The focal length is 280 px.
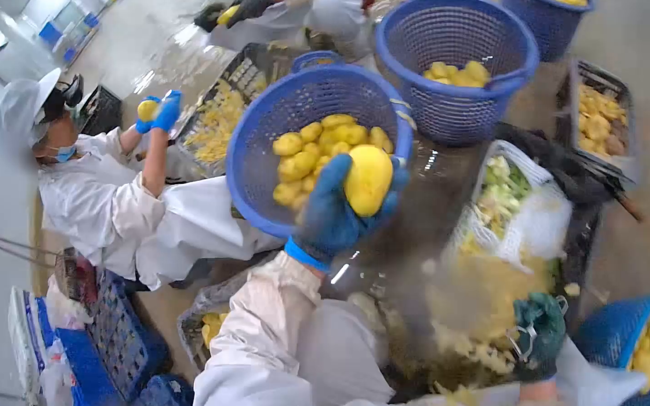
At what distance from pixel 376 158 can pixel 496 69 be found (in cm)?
79.7

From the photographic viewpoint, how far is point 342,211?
354mm

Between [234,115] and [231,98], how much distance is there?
0.06 meters

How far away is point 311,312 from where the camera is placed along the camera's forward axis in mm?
361

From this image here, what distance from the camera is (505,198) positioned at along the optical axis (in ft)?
1.76

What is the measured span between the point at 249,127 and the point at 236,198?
0.660 ft

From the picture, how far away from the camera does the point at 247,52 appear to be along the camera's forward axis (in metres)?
0.94

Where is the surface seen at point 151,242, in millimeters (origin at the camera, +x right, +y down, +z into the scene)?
(-453, 109, 624)

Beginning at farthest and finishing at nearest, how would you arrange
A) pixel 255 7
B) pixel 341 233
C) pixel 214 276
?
pixel 214 276 > pixel 255 7 > pixel 341 233

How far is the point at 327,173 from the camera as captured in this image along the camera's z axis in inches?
13.46

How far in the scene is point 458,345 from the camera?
425 millimetres

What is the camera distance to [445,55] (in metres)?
0.82

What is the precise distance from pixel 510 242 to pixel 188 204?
28.30 inches

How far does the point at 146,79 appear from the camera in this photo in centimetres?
670.4

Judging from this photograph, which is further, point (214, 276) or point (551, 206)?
point (214, 276)

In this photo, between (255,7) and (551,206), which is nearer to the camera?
(551,206)

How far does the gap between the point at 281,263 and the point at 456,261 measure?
43.3 centimetres

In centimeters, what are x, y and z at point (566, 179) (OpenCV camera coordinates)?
(54.5, -4.5, 45.7)

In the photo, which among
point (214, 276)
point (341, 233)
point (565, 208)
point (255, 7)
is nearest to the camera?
point (341, 233)

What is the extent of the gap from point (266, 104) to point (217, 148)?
0.927 feet

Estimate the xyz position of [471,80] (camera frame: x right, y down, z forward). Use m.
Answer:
(0.529, -0.441, 0.841)

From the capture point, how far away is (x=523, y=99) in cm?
69.2

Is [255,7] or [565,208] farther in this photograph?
[255,7]
